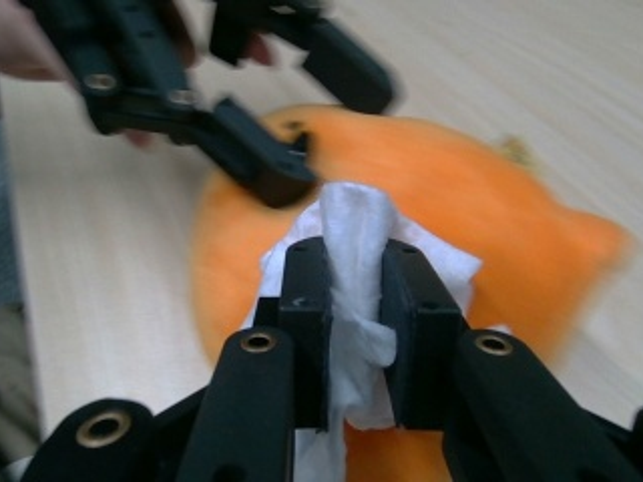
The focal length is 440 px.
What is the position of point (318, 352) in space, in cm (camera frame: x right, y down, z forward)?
(-0.1, 1.8, 6.9)

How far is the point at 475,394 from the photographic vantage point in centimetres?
5.9

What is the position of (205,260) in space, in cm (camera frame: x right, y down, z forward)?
(-3.2, 0.5, 12.1)

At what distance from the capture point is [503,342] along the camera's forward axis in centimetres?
6.7

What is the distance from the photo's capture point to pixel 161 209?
0.25 meters

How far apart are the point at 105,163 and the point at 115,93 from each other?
0.572ft

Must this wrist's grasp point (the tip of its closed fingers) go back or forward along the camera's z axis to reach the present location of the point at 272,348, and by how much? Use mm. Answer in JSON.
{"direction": "back", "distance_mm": 48}

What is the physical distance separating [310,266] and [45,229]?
0.730 feet

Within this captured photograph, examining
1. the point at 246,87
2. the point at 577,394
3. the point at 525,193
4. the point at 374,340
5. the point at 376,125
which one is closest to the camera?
the point at 374,340

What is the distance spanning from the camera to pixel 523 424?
5.0 centimetres

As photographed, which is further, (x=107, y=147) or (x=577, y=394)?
(x=107, y=147)

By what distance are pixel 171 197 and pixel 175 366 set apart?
4.13 inches

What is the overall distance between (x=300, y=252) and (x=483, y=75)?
28.0 cm

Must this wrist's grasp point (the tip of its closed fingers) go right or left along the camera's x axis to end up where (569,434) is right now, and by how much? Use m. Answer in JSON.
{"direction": "right", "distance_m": 0.023}

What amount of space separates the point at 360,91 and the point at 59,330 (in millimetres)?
177

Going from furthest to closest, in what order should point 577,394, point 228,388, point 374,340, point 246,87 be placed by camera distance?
point 246,87, point 577,394, point 374,340, point 228,388

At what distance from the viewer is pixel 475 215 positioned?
0.10 metres

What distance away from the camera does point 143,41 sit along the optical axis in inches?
4.89

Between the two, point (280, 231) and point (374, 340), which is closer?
point (374, 340)

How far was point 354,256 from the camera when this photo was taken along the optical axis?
0.09m

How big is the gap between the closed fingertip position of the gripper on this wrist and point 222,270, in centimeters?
3.2

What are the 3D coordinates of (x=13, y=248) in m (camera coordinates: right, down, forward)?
(-0.806, 0.018, 1.107)

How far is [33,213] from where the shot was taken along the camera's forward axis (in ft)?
0.82

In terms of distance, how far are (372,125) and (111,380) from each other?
0.508ft

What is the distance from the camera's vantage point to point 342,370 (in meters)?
0.08

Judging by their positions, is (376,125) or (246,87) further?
(246,87)

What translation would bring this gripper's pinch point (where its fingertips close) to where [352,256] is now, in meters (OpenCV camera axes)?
(0.001, -0.003, -0.020)
